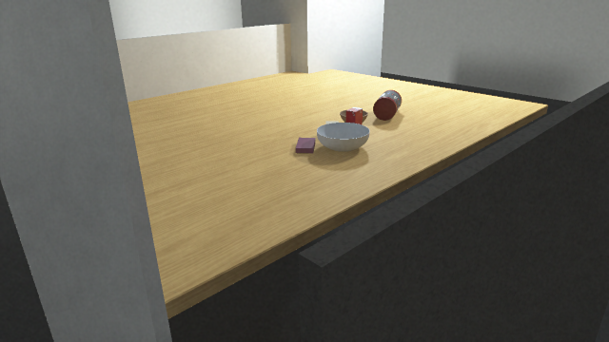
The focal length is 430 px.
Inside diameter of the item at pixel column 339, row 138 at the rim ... 12.9 centimeters
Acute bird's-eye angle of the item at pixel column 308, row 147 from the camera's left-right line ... 85°
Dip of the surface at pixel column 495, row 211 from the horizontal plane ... 90°
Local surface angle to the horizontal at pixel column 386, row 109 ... 90°
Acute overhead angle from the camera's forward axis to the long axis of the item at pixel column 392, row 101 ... 21°
